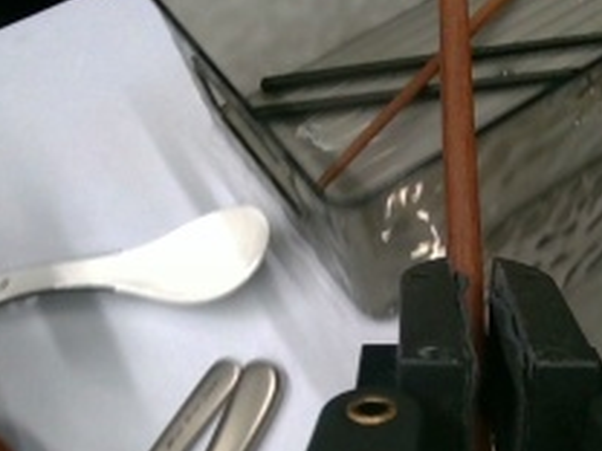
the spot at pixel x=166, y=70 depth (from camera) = 359 millimetres
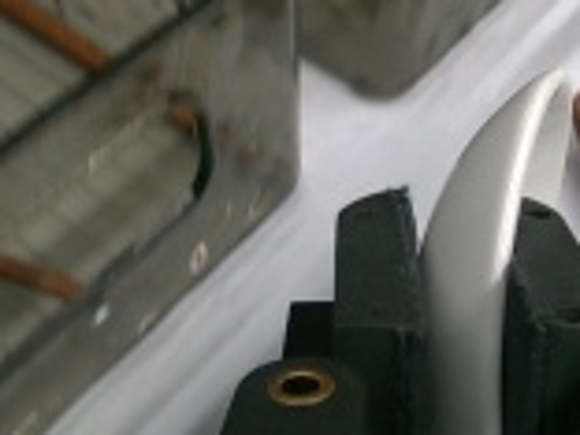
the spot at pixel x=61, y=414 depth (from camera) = 174 millimetres
